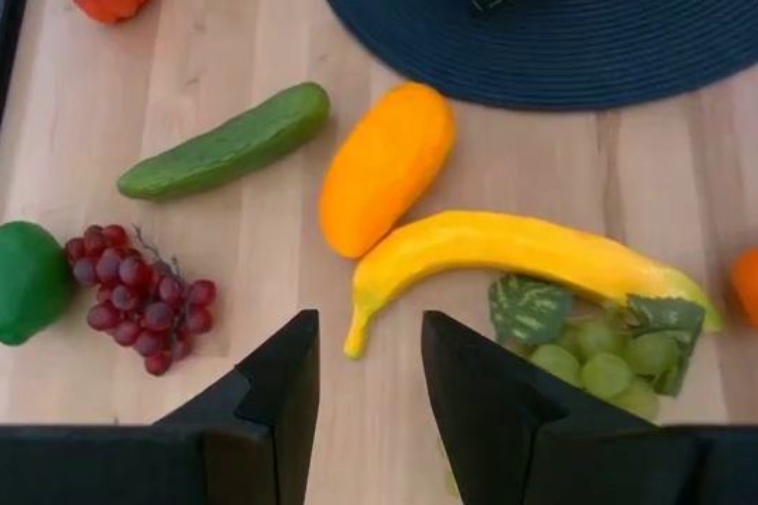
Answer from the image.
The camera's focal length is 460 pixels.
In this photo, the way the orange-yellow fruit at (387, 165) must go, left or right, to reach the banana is right.
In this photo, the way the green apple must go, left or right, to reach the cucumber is right.
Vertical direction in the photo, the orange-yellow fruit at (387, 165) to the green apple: down.
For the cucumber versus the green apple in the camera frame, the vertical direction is up.
